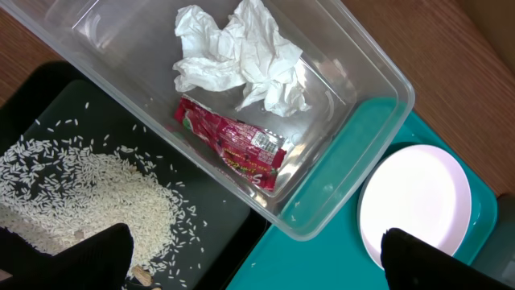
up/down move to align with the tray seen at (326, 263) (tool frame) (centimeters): down by 22.7
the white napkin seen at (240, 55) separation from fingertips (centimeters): 20.9
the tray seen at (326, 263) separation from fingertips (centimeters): 30.3
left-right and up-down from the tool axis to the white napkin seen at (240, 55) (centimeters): left by 1.8, up by 3.9
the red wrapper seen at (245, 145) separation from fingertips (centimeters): 21.2
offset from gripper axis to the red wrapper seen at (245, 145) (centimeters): left by 1.5, down by 6.1
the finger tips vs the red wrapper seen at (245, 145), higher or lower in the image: lower
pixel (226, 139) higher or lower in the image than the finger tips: higher
